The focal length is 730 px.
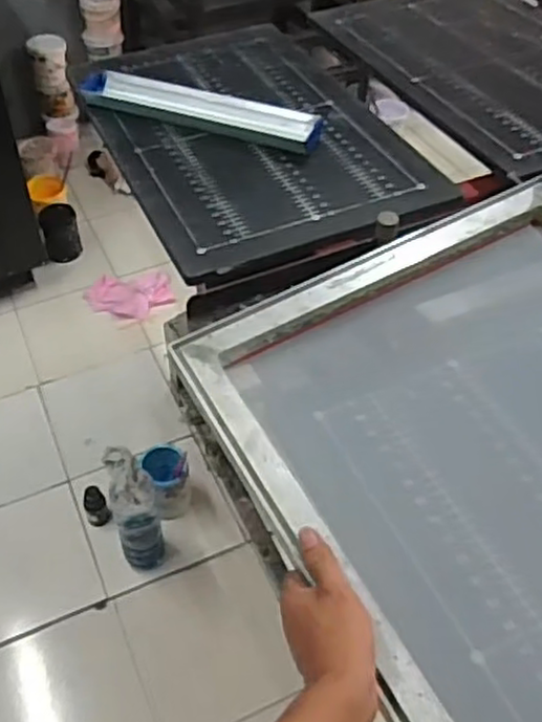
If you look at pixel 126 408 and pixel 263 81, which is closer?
pixel 263 81

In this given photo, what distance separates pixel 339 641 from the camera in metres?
0.514

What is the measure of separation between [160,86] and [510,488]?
79.5 cm

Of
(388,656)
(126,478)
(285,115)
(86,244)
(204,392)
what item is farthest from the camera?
(86,244)

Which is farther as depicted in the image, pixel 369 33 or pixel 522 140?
pixel 369 33

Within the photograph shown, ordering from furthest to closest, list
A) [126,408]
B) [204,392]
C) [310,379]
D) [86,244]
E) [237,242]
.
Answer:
[86,244]
[126,408]
[237,242]
[310,379]
[204,392]

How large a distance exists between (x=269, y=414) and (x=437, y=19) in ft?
3.069

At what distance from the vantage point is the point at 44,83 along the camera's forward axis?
7.011 feet

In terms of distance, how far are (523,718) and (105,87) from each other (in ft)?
3.209

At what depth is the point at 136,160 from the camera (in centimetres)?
100.8

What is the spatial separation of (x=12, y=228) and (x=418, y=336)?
4.133 ft

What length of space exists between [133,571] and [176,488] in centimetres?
18.5

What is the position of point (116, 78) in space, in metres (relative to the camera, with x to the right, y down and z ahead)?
(-0.245, -0.451, 1.113)

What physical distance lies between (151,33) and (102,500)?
5.057 feet

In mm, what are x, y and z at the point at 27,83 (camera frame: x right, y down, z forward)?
(-768, -877, 2185)

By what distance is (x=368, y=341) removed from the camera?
820 millimetres

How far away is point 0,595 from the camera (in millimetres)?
1429

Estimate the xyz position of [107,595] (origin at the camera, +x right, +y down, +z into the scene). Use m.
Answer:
(-0.327, 0.465, 1.454)

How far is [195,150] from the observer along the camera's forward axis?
103.8 cm

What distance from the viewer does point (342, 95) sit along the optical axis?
3.689ft

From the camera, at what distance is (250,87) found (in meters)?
1.151

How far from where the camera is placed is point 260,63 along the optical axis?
1.189m
